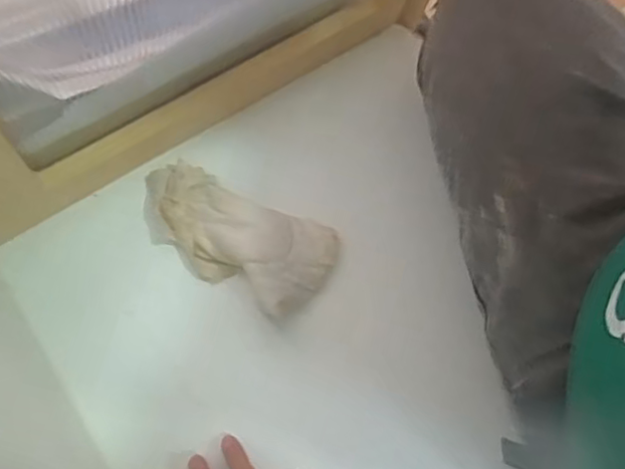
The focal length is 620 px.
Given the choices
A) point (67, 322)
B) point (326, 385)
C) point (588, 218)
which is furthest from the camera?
point (326, 385)

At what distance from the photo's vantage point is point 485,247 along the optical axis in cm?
51.6

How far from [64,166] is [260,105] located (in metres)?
0.20

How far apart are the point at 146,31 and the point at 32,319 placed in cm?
28.2

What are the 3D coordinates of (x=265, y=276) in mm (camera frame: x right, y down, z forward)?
(-44, 38, 561)

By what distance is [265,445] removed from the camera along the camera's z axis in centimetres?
56.1

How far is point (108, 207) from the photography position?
1.954 ft

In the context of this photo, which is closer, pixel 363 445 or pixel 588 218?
pixel 588 218

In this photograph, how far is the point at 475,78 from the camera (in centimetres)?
50.2

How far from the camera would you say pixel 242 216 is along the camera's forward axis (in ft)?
1.89

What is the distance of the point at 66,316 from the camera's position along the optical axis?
1.803 feet

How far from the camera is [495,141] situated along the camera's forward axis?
497 mm

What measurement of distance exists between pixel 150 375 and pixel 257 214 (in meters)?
0.18

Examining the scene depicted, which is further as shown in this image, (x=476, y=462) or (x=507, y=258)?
(x=476, y=462)

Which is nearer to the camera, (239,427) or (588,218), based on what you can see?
(588,218)

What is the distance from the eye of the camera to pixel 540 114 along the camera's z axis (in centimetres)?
48.4

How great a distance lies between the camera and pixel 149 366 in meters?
0.56

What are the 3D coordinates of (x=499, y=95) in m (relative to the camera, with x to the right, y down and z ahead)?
(0.141, -0.106, 0.490)

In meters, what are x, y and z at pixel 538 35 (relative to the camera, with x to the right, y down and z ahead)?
(0.173, -0.153, 0.500)

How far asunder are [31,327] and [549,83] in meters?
0.47

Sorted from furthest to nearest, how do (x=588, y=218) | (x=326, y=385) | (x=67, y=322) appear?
1. (x=326, y=385)
2. (x=67, y=322)
3. (x=588, y=218)

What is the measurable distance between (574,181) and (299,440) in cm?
32.5

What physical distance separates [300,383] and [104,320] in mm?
199
